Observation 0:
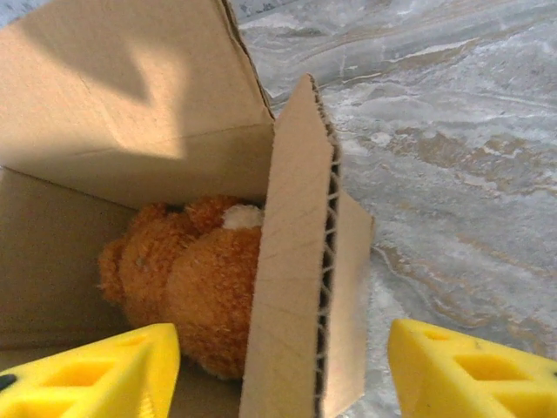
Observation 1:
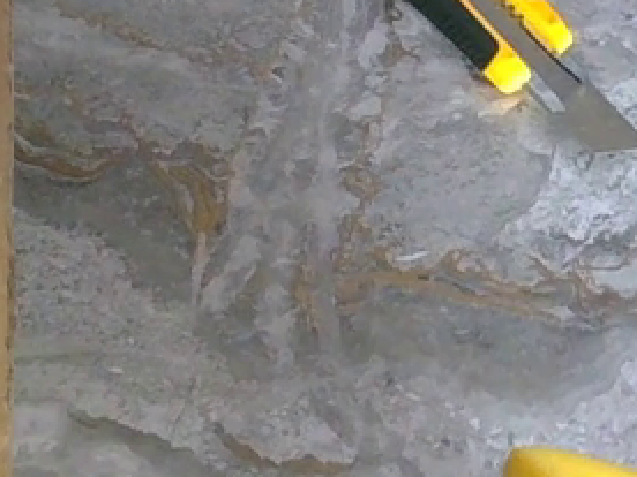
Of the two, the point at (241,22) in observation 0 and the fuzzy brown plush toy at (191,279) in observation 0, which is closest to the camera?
the fuzzy brown plush toy at (191,279) in observation 0
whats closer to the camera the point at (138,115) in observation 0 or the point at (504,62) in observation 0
the point at (138,115) in observation 0
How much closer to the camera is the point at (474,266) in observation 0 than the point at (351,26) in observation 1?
65 mm
